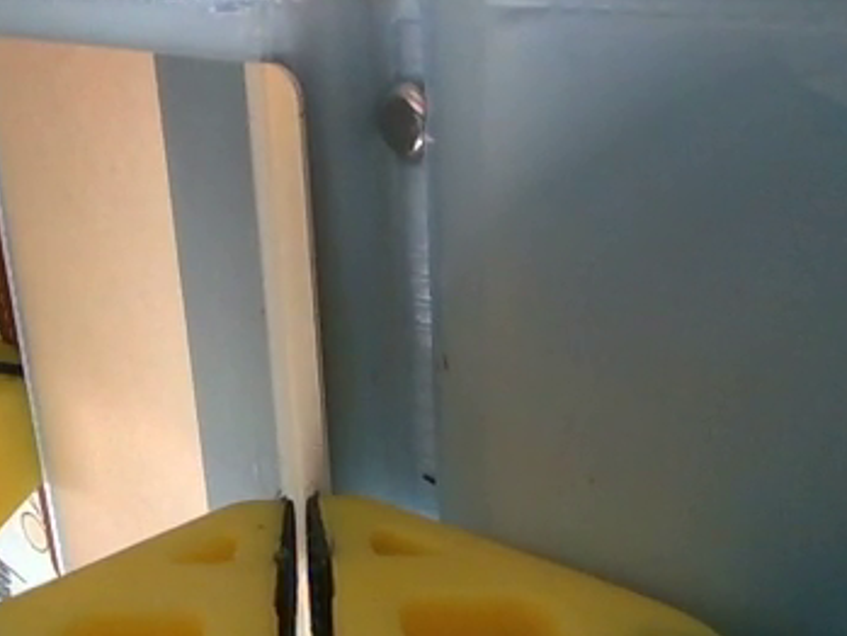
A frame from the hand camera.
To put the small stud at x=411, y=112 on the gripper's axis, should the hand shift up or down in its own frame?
Up

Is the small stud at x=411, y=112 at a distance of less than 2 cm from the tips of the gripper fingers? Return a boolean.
False

